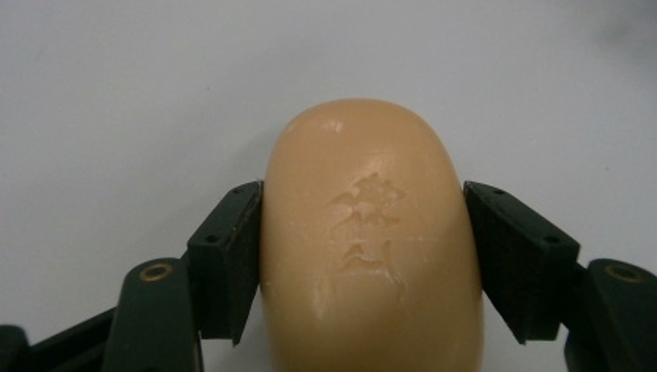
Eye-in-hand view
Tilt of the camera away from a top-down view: 23 deg
